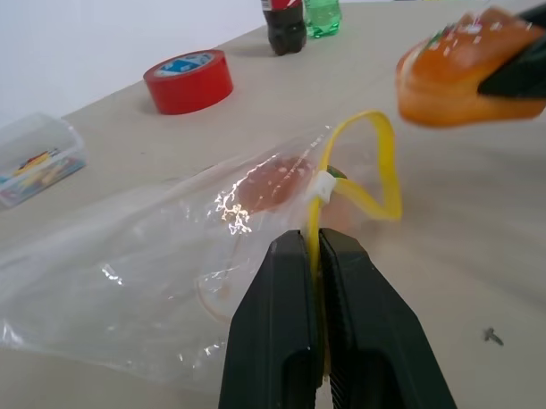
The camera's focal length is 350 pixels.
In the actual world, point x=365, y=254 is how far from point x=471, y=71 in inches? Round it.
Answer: approx. 5 inches
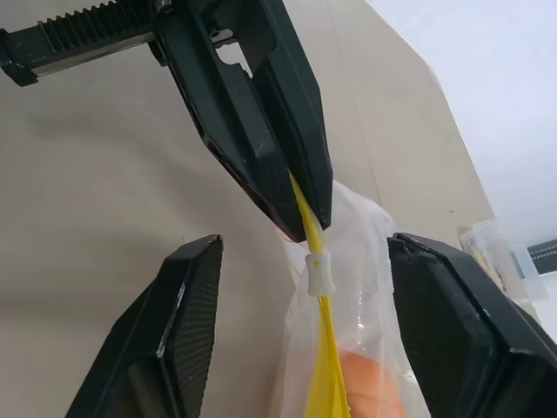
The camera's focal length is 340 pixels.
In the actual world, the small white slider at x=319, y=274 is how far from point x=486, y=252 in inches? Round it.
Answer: approx. 17 inches
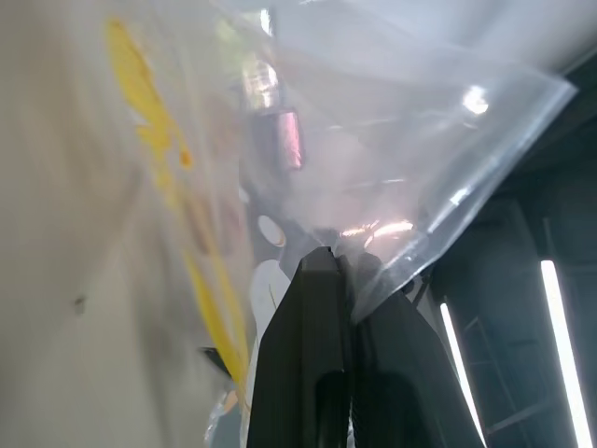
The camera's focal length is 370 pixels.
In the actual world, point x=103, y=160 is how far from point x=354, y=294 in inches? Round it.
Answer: approx. 7 inches
